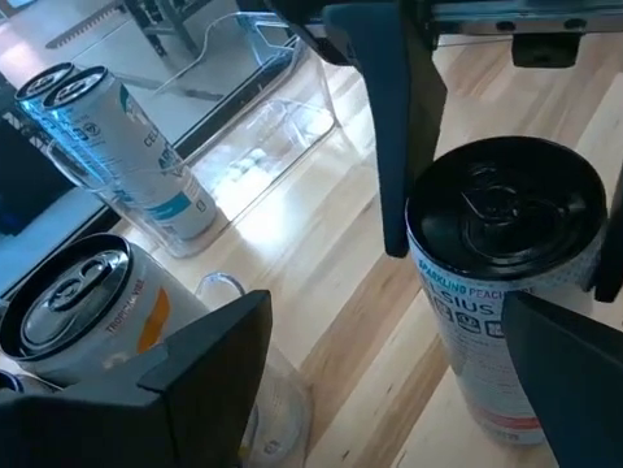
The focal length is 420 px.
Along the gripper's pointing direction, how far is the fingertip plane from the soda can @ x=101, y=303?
around 3.0 centimeters
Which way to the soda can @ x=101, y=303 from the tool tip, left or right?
left
